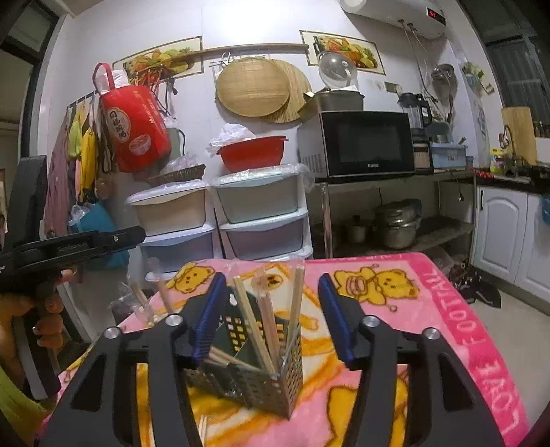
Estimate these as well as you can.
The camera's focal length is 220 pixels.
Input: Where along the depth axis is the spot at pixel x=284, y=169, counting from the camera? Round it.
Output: 29 inches
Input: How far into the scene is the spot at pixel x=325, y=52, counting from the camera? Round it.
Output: 40 inches
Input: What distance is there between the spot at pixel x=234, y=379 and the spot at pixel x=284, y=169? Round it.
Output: 26 inches
